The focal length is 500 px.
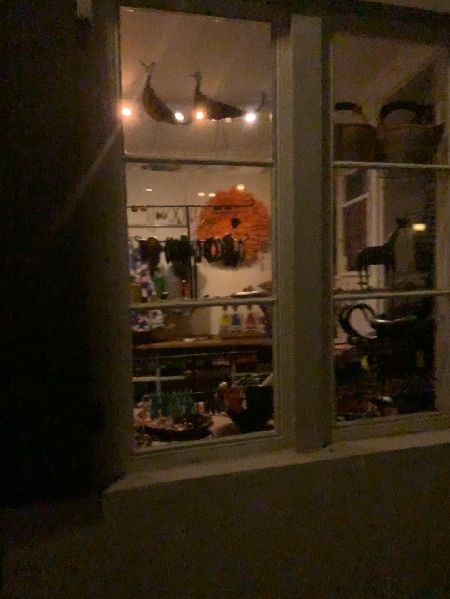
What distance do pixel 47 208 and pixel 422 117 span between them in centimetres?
149

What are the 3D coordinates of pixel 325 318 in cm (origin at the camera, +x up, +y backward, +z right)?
(-9, -178, 36)

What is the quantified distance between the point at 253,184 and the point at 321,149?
3.00m

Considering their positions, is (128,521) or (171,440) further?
(171,440)

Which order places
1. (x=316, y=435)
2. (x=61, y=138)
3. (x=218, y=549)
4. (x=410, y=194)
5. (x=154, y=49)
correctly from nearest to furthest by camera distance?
(x=61, y=138) → (x=218, y=549) → (x=316, y=435) → (x=154, y=49) → (x=410, y=194)

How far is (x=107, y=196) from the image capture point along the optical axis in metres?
1.51

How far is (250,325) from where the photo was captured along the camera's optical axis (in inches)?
181

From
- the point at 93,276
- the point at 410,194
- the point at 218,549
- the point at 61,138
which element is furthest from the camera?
the point at 410,194

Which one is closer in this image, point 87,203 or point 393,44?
point 87,203

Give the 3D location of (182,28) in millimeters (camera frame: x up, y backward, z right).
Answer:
(1233, -2342, -192)

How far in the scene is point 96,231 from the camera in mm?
1481

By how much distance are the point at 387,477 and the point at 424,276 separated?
0.88 metres

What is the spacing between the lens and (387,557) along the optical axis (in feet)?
5.92

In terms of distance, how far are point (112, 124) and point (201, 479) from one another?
3.74 ft

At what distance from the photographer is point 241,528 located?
164 centimetres

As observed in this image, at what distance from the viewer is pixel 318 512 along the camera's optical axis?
5.63ft

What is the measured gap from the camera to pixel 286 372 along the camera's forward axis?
5.81 feet

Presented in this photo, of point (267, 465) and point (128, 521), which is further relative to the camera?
point (267, 465)

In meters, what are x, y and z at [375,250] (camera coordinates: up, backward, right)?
(0.17, -1.98, 0.59)

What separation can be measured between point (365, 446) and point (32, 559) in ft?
3.67

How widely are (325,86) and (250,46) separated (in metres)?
0.97

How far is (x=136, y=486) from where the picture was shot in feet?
5.06

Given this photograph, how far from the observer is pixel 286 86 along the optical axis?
171 cm
